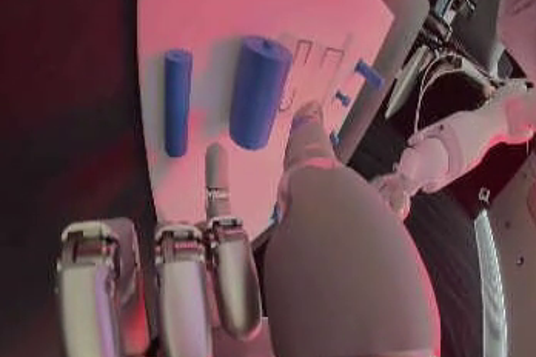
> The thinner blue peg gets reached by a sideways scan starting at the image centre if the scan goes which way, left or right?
Left.
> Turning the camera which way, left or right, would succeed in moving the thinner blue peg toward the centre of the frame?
Left.
